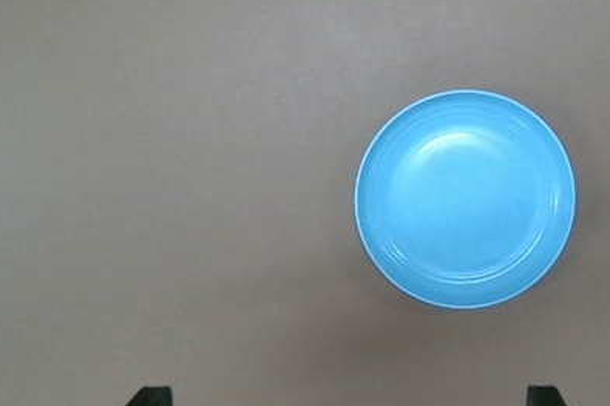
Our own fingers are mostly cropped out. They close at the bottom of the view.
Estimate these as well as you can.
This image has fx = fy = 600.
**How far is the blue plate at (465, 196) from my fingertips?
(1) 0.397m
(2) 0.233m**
1

